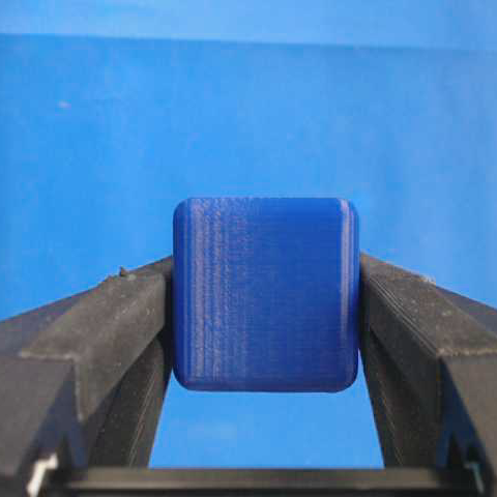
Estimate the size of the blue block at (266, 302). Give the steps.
Physical size ≈ 3.9 cm
Edge pixels: (266, 198), (266, 390)
Apparent size = 390 − 198 = 192 px
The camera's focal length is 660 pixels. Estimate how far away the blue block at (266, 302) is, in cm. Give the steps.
Depth = focal length × physical size / apparent size = 660 × 3.9 / 192 = 13.4 cm
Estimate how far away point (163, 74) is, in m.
0.38
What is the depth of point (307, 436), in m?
0.37
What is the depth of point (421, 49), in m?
0.38
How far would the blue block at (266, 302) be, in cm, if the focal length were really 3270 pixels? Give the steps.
Depth = focal length × physical size / apparent size = 3270 × 3.9 / 192 = 66.4 cm
